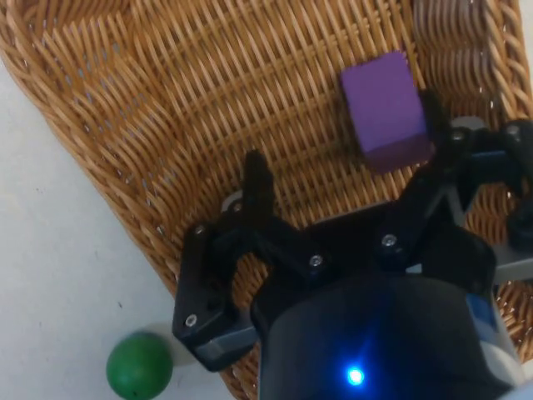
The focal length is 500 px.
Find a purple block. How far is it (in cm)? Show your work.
Location: (386, 111)
Endpoints: (370, 61), (403, 166)
Apparent size = √((403 − 370)² + (166 − 61)²) = 110 px
True size ≈ 5.2 cm
Depth = focal length × true size ÷ apparent size = 500 × 5.2 ÷ 110 = 23.6 cm
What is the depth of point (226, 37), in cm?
24.9
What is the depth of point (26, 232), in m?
0.312
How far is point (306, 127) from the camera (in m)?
0.272
